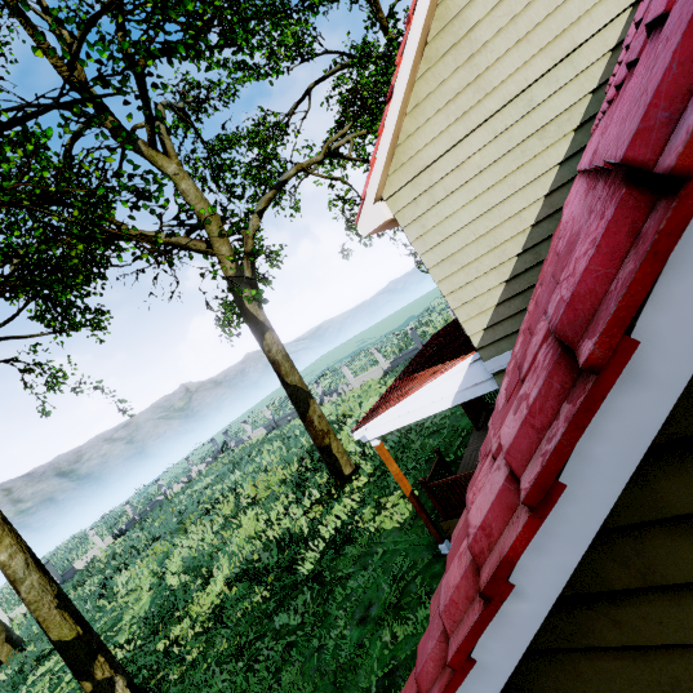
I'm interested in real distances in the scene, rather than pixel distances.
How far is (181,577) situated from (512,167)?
59.2 ft

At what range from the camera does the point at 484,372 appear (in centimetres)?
664

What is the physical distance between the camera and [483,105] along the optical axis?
5.28 metres

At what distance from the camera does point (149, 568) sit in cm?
2089

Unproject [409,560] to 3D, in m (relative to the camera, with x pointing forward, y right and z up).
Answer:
(8.99, 1.41, -4.67)

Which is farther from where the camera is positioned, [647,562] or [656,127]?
[647,562]

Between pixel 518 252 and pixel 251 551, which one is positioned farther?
pixel 251 551

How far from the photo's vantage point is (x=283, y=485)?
60.0 feet

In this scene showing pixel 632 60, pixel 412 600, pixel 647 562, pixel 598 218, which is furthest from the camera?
pixel 412 600

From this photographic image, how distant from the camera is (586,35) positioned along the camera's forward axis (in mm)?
4548

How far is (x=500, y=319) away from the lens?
6.17 m

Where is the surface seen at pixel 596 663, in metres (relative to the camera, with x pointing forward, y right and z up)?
(1.57, 0.98, -1.24)

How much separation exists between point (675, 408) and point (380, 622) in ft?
27.4

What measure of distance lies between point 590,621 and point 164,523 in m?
30.4

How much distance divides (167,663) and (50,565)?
2458cm

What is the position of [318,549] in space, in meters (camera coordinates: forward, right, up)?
(11.65, -0.75, -5.64)

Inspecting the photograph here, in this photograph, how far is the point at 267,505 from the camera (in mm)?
18096

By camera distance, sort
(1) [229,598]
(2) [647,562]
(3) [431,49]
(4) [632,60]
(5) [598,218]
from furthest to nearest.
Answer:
(1) [229,598], (3) [431,49], (4) [632,60], (2) [647,562], (5) [598,218]

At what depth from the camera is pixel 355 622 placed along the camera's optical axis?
8.23 meters

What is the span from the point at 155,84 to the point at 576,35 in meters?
6.31

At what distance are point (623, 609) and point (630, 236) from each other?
1362mm

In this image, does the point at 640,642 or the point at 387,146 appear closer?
the point at 640,642

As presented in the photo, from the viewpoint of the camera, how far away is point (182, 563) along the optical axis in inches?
713
